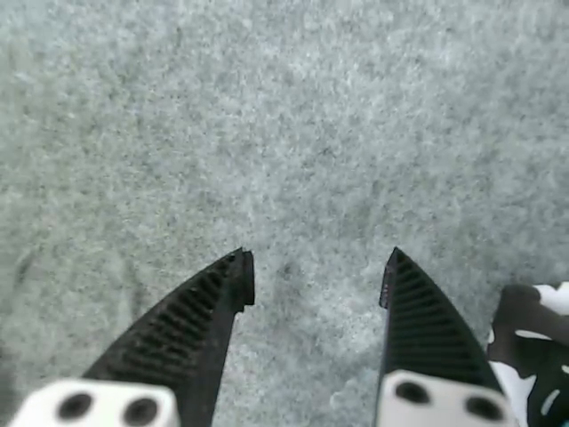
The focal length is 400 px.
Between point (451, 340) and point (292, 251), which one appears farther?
point (292, 251)

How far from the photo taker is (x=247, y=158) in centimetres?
13.3

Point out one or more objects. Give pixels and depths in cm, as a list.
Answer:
- grey table (311, 134): 13.1 cm

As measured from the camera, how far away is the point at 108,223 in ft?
0.46

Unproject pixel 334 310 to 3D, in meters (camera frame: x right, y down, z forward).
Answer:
(0.020, 0.036, 0.144)

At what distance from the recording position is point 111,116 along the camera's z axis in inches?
5.19

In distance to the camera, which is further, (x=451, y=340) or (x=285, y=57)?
(x=285, y=57)

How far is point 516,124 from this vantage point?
0.13 m

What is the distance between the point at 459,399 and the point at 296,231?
75mm

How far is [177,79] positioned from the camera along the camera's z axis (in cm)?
12.9

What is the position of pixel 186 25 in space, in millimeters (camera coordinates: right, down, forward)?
(-29, -56, 125)

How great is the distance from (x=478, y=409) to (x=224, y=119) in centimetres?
10.2

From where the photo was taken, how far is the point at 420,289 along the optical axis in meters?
0.11

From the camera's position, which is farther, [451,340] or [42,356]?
[42,356]

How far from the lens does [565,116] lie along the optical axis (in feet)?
0.41

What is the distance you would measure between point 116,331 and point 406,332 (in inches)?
4.21

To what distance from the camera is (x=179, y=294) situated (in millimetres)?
107

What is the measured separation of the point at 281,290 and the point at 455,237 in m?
0.06
